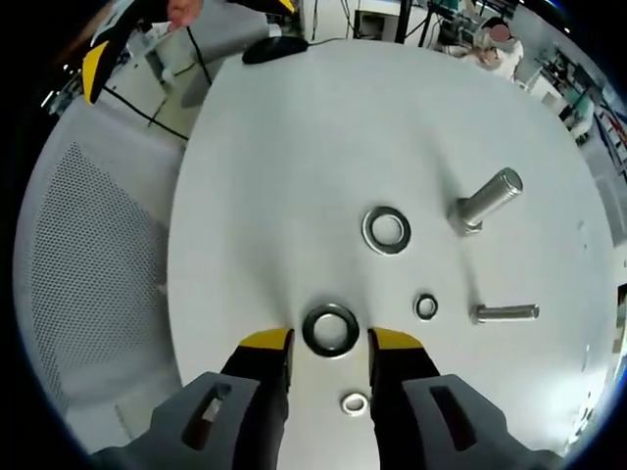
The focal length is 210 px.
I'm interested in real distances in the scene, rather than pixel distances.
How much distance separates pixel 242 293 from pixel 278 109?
0.184 metres

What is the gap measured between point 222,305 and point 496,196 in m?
0.196

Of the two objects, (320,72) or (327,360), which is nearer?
(327,360)

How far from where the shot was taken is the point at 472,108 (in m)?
0.195

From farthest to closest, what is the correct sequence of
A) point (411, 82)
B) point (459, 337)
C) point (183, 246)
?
point (411, 82) → point (183, 246) → point (459, 337)

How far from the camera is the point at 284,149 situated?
16.7 centimetres

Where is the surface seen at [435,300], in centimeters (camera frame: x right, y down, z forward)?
(8.0, 4.2, 12.7)

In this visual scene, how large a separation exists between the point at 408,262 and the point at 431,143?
12.5 cm

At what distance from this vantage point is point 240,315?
128 mm

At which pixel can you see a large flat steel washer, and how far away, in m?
(311, 329), 0.124 m

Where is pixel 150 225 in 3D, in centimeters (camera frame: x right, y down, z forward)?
(-16.8, -1.4, 15.2)

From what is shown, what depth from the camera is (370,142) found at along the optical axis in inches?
6.59

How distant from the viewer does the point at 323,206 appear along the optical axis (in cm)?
15.0

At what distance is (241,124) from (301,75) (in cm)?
11.3

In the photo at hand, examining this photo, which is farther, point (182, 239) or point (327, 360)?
point (182, 239)

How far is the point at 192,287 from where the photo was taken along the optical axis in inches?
5.27

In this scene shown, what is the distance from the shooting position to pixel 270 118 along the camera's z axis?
0.181 meters

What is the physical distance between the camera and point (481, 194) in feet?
0.349
